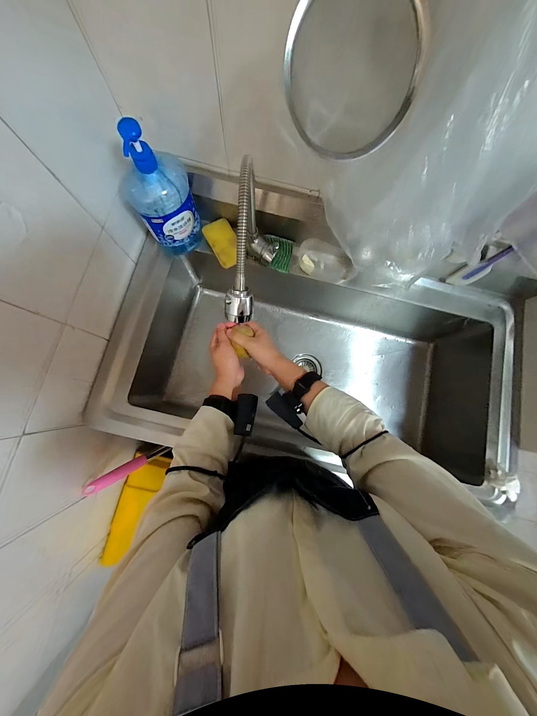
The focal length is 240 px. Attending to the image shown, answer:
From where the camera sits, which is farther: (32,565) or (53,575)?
(53,575)

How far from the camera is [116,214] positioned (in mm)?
486

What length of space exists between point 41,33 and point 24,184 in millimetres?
183

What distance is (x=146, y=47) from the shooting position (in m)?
0.365

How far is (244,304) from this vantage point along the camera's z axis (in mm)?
384

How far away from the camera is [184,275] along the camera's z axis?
2.239ft

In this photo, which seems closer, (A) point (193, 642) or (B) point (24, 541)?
(A) point (193, 642)

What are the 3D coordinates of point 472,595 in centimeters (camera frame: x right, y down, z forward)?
(14.1, 16.4, 16.3)

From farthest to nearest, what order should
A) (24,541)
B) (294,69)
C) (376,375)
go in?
(376,375), (24,541), (294,69)

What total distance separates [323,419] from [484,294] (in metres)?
0.624

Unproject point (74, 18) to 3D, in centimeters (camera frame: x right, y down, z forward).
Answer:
(-26.8, -46.9, 32.7)

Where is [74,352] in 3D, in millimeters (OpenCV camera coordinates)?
(-382, -12, 464)

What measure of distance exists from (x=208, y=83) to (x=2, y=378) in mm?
571

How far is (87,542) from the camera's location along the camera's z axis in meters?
0.640

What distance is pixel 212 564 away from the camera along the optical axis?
7.79 inches

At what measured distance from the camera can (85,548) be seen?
63.3 centimetres

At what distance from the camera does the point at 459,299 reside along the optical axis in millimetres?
649

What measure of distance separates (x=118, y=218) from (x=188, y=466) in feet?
1.685

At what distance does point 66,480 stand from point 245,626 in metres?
0.589

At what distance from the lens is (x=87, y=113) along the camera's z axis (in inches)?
14.87

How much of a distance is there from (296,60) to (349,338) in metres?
0.666

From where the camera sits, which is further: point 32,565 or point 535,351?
point 535,351

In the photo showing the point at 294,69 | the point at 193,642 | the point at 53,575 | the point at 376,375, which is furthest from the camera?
the point at 376,375
